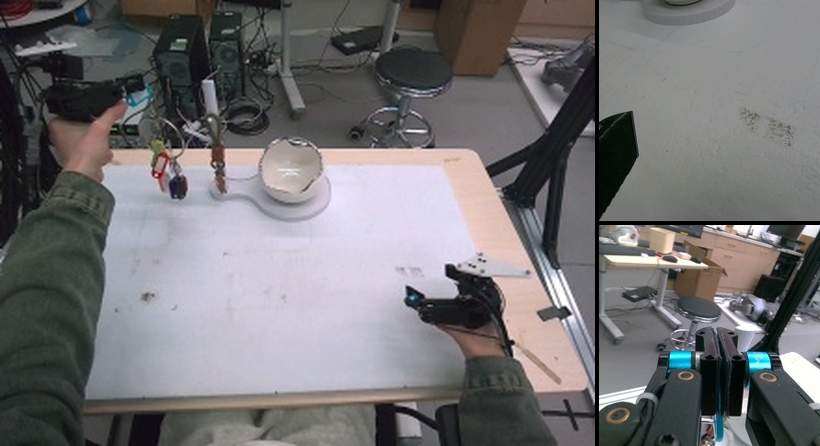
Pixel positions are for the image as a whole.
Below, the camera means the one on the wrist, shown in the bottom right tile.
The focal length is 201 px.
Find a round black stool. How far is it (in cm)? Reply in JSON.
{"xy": [700, 310], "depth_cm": 132.1}
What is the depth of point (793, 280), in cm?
129.9
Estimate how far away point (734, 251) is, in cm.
279.2
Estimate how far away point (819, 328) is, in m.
2.934
